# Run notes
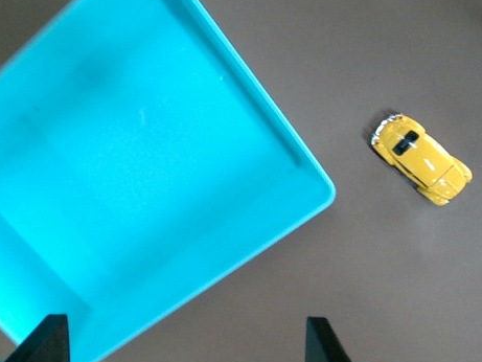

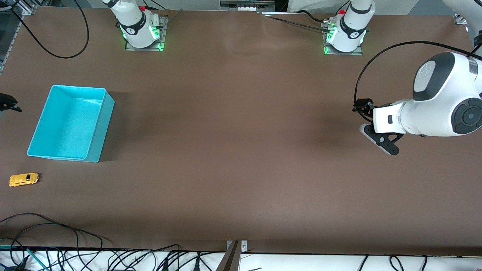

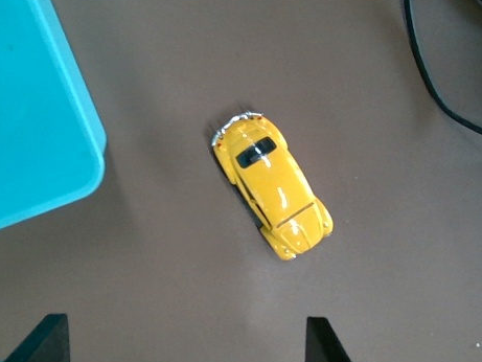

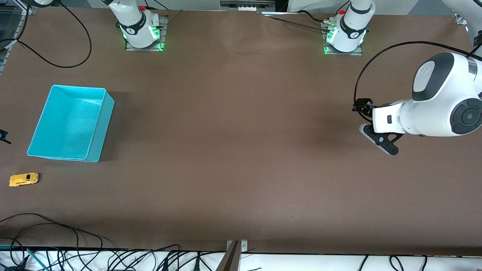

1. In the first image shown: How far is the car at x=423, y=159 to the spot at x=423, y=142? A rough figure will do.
Approximately 16 mm.
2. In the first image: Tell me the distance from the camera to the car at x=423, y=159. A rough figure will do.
Roughly 393 mm from the viewpoint.
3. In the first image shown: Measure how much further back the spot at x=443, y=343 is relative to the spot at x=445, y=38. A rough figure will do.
Approximately 97 mm.
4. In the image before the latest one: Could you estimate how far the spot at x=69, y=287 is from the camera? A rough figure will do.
280 mm or so.
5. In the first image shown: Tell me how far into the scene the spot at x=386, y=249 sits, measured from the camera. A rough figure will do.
Roughly 456 mm from the viewpoint.
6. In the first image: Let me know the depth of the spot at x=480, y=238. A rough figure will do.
Its depth is about 455 mm.
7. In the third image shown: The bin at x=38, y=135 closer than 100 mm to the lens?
No.
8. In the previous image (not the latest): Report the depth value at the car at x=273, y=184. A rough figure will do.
It's roughly 260 mm from the lens.
